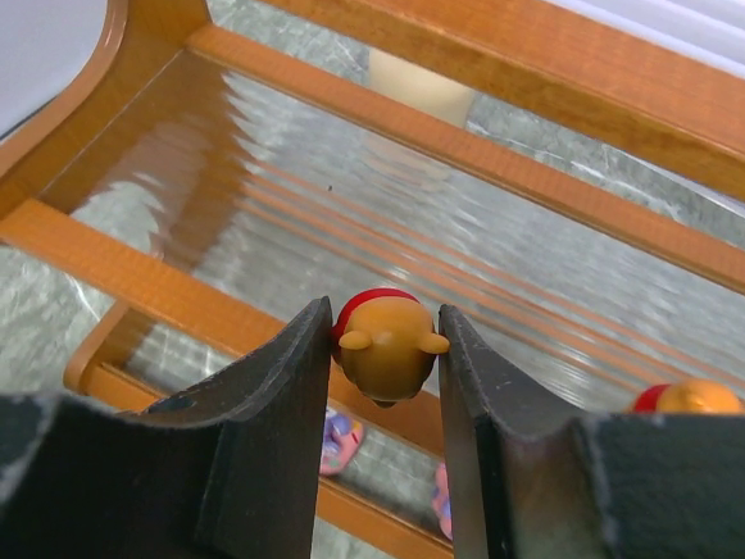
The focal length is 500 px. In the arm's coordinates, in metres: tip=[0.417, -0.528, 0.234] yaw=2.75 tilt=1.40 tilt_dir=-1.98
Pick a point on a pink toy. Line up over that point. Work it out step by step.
Pink toy: pixel (343, 432)
Where the gripper would land: (388, 315)
Error right in the picture ≈ -0.018 m
Error up in the picture ≈ -0.002 m
Picture right, in the arm's axes = (cos(yaw), sin(yaw)) = (cos(2.75), sin(2.75)) = (-0.924, 0.382)
Picture up, in the arm's axes = (-sin(yaw), cos(yaw)) = (-0.382, -0.924)
Move = error right × picture right + error up × picture up = -0.018 × (-0.924, 0.382) + (-0.002) × (-0.382, -0.924) = (0.017, -0.005) m
New position = tip + move = (0.417, -0.528) + (0.017, -0.005) = (0.434, -0.533) m
Length of the move = √(0.017² + (-0.005)²) = 0.018 m
Already lined up (within 0.02 m)? 0.018 < 0.02, so yes
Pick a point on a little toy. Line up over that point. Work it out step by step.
Little toy: pixel (389, 342)
Where the gripper would land: (388, 315)
Error right in the picture ≈ -0.001 m
Error up in the picture ≈ -0.018 m
Picture right, in the arm's axes = (cos(yaw), sin(yaw)) = (cos(2.75), sin(2.75)) = (-0.924, 0.382)
Picture up, in the arm's axes = (-sin(yaw), cos(yaw)) = (-0.382, -0.924)
Move = error right × picture right + error up × picture up = -0.001 × (-0.924, 0.382) + (-0.018) × (-0.382, -0.924) = (0.008, 0.016) m
New position = tip + move = (0.417, -0.528) + (0.008, 0.016) = (0.425, -0.512) m
Length of the move = √(0.008² + 0.016²) = 0.018 m
Already lined up (within 0.02 m)? 0.018 < 0.02, so yes
